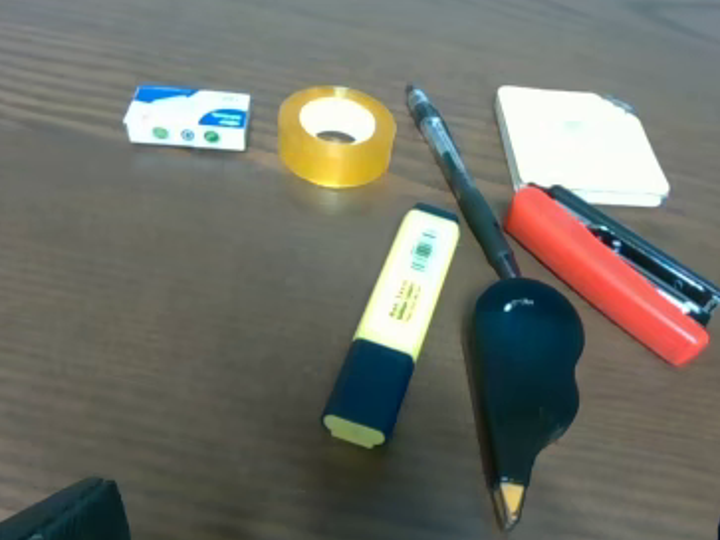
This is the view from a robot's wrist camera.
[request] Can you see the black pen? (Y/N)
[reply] Y
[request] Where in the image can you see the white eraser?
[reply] (189,120)
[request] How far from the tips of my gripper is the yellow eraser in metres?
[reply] There isn't a yellow eraser in this view.
